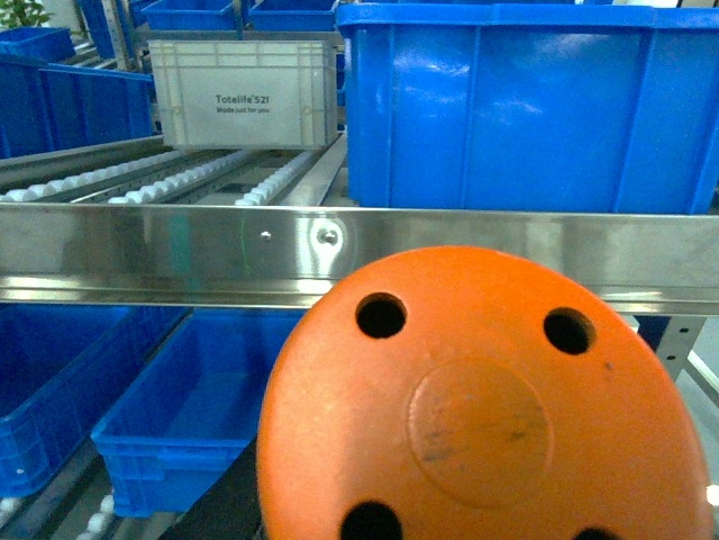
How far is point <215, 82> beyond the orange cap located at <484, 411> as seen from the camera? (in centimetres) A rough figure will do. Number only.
92

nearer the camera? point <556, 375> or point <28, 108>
point <556, 375>

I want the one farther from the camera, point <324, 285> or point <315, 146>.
point <315, 146>

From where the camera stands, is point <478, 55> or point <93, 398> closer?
point <478, 55>

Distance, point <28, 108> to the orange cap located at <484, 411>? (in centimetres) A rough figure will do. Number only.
97

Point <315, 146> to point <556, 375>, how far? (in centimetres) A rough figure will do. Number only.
102

